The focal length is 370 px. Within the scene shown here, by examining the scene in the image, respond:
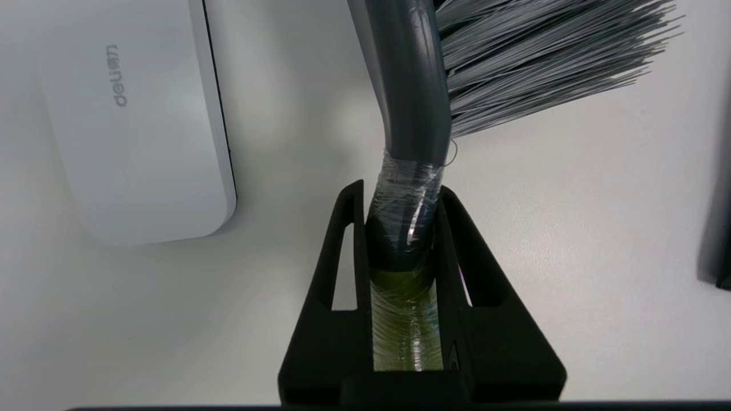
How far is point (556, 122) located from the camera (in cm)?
17.8

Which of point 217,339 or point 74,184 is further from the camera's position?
point 217,339

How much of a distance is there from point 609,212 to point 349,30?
0.155m

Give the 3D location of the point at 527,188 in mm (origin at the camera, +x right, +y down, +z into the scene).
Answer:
(77, -11, 181)

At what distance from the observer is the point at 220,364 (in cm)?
18.5

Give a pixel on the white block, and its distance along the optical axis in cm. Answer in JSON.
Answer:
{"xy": [137, 119], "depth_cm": 14.4}

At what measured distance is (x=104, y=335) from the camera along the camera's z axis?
7.16 inches

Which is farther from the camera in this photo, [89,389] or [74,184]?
[89,389]

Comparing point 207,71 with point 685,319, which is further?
point 685,319

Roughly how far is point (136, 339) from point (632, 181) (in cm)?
26.0

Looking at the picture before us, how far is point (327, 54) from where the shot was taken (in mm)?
172

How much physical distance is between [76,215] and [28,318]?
5.8 centimetres

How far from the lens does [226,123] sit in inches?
6.87

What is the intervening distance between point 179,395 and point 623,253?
0.777 feet

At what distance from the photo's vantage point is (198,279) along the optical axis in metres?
0.181

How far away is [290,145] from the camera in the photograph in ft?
0.577

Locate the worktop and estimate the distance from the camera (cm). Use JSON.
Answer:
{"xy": [571, 228], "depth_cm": 18.3}

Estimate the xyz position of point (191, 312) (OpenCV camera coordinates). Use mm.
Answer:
(-89, 51, 182)

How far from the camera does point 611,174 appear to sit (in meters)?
0.181
